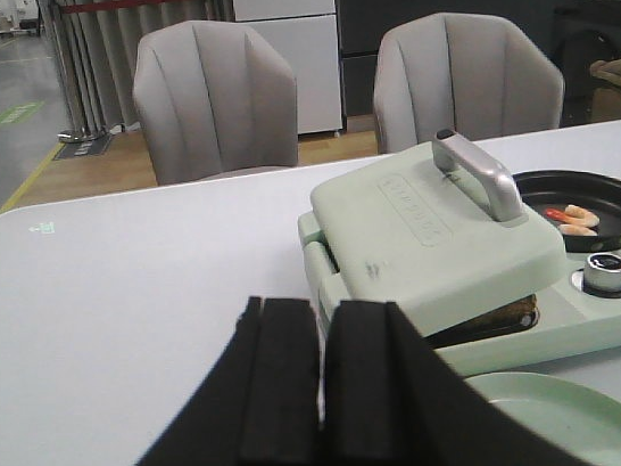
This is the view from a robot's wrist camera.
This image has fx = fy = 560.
<question>Find how much deeper the spot at <453, 42> is than the spot at <449, 297> in this image.</question>
<answer>About 1.016 m.</answer>
<question>Camera-wise, the spot at <250, 105> or the spot at <480, 349>, which is closer?</question>
<answer>The spot at <480, 349>.</answer>
<question>How far back from the lens is the spot at <556, 165>?</question>
<answer>About 0.861 m.</answer>
<question>Kindly provide the distance between the spot at <250, 105> and the spot at <453, 42>.</question>
<answer>About 0.658 m.</answer>
